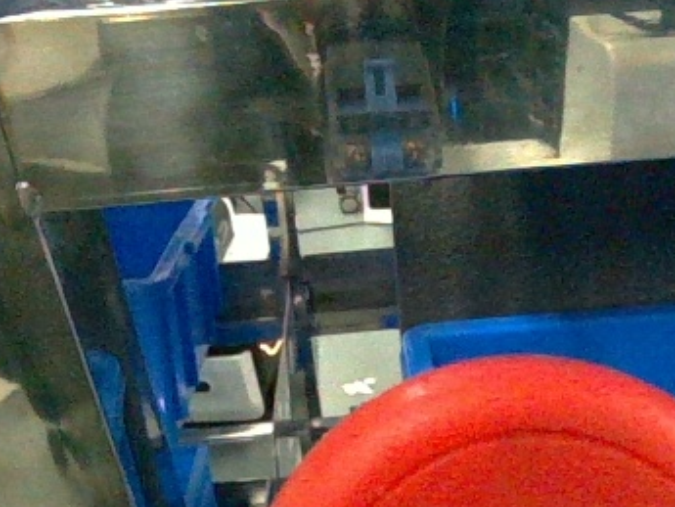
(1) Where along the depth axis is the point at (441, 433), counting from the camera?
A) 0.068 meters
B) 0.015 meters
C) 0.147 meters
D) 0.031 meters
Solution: A) 0.068 meters
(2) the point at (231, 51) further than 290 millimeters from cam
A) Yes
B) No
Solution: B) No
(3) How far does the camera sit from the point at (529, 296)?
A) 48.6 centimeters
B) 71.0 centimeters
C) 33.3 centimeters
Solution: A) 48.6 centimeters
